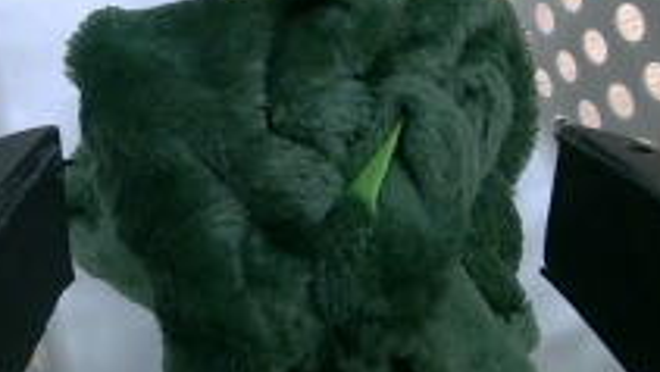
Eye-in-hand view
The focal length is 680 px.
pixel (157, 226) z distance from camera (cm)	12
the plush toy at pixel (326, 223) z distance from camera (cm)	12
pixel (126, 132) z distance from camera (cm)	12
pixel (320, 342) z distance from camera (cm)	12
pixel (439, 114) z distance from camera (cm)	12
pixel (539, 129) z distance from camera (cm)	21
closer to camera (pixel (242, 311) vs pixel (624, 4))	pixel (242, 311)
